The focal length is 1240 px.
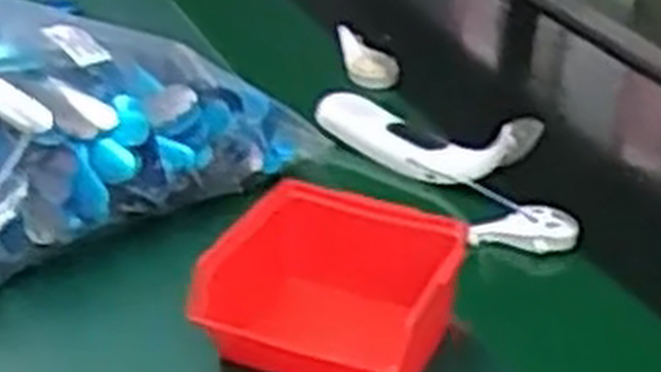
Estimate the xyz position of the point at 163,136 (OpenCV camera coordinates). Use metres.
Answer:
(-0.113, -0.034, 0.849)

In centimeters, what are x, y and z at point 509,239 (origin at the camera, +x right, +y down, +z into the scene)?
(12.7, 3.8, 87.3)

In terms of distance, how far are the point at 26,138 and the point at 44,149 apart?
13 mm

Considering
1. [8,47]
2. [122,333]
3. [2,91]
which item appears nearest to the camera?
[122,333]

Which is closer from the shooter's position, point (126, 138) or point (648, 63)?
point (126, 138)

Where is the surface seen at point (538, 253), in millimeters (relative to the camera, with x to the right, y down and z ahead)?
(147, 48, 867)

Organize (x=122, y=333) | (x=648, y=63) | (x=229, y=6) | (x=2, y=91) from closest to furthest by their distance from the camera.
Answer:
(x=122, y=333)
(x=2, y=91)
(x=648, y=63)
(x=229, y=6)

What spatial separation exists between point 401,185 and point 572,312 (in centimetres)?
16.7

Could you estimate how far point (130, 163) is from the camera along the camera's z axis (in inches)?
32.05

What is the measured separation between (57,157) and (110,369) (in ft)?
0.566

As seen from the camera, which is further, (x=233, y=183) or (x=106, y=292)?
(x=233, y=183)

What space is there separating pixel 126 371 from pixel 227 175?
0.823ft

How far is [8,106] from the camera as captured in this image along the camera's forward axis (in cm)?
78.1

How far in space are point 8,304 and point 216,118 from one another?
202 mm

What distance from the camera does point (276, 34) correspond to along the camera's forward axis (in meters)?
1.565

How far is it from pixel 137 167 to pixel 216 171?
2.96 inches

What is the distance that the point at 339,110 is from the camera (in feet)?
3.344

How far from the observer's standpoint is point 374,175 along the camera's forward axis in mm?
935

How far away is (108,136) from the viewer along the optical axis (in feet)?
2.673

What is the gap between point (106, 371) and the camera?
667mm

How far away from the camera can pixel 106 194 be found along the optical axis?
0.796 meters

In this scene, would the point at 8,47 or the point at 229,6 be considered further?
the point at 229,6

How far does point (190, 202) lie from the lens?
853mm
